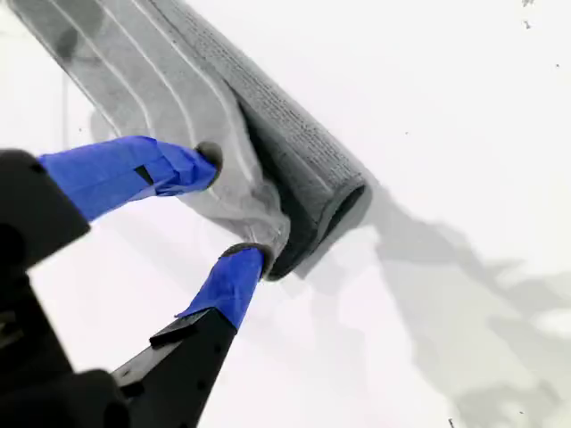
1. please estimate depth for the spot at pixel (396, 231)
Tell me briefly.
Looking through the camera, the spot at pixel (396, 231) is about 20.9 cm away.
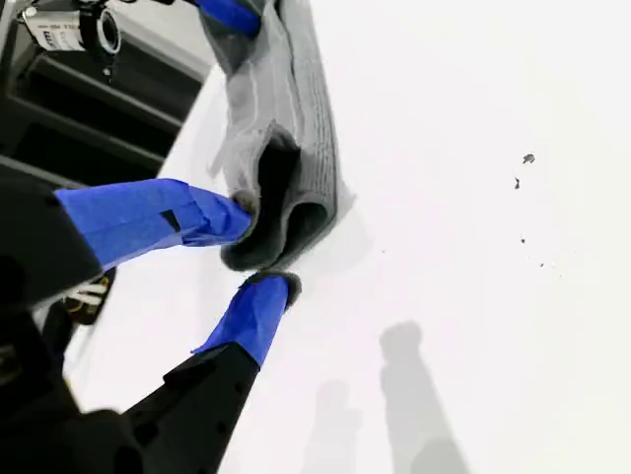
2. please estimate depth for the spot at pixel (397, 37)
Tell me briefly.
Looking through the camera, the spot at pixel (397, 37) is about 24.6 cm away.
